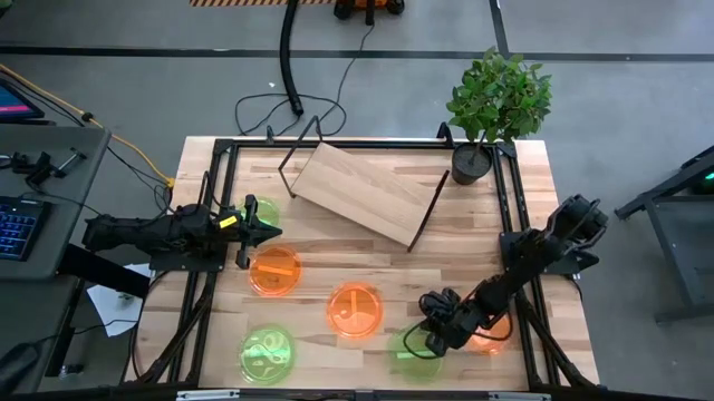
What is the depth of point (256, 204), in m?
0.94
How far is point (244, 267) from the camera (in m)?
0.84
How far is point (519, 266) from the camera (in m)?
0.71
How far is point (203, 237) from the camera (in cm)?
85.6
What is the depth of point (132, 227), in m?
0.86
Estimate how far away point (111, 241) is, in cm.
91.1
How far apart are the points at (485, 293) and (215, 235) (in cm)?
63.5
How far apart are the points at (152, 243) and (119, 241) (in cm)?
8.1
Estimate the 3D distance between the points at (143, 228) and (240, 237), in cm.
23.9
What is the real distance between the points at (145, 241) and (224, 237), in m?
0.23
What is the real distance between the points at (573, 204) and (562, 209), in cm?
2.6
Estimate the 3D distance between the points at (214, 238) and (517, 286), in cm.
68.9
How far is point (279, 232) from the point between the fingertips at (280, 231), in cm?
0.7
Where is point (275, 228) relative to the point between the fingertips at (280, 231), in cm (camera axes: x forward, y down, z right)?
-0.6, -0.6, -1.3
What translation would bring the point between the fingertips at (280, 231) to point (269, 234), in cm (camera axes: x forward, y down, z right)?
-1.4, 0.7, -2.4
